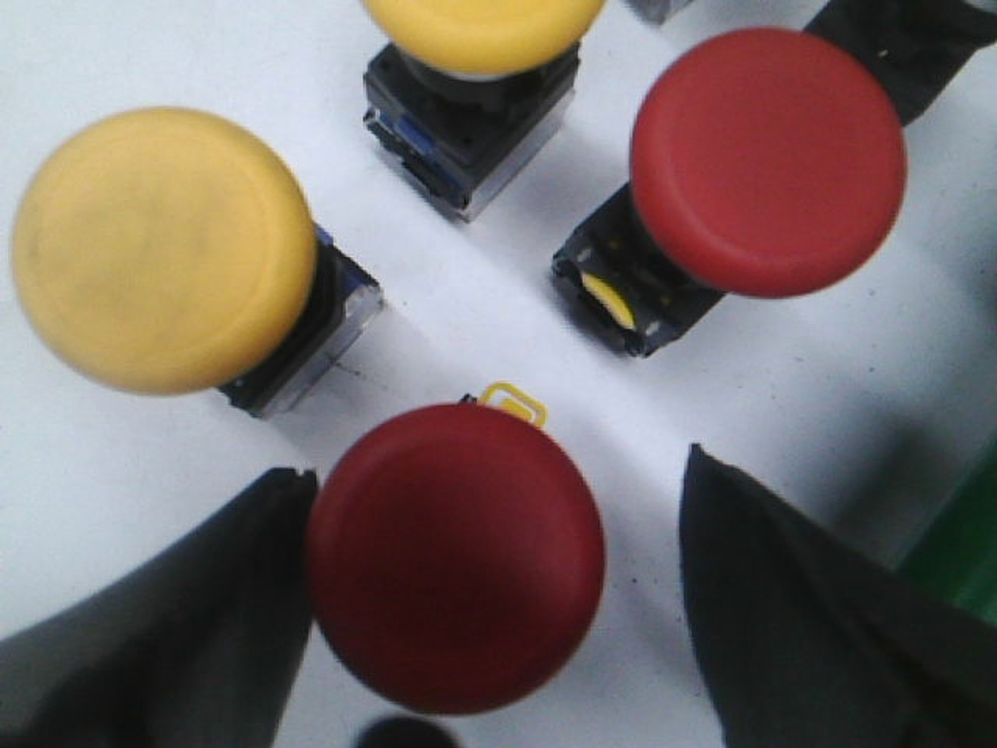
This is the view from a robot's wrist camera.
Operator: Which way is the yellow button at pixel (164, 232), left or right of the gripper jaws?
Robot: Left.
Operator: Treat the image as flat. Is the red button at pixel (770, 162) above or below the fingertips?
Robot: Above.
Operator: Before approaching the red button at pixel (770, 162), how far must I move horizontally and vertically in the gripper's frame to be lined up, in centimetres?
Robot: 3.8 centimetres right, then 5.8 centimetres up.
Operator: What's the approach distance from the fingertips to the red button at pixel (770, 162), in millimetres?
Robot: 10 millimetres.
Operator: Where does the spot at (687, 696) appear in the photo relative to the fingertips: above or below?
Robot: Below.
